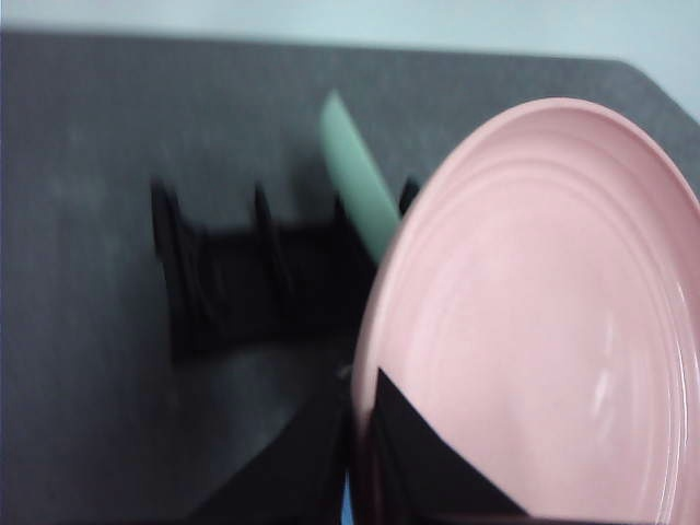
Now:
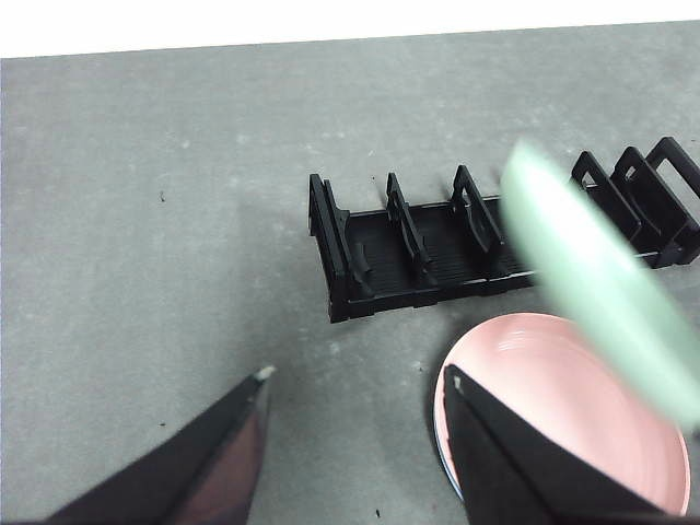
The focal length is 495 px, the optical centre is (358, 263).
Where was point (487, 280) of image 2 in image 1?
hidden
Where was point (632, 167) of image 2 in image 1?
hidden
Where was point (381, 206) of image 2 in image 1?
[248, 223]
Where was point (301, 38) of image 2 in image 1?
[164, 25]
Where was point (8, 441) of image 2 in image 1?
out of view
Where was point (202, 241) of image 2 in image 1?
[3, 260]
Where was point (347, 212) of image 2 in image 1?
[203, 231]
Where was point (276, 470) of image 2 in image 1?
out of view
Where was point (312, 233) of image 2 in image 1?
[156, 255]
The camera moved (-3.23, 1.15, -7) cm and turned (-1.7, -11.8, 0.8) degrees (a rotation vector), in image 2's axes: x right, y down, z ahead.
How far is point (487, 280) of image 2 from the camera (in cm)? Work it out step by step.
In image 1: hidden, so can't triangulate
Depth: about 47.7 cm
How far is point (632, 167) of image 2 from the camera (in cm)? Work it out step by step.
In image 1: hidden, so can't triangulate
Depth: about 56.6 cm
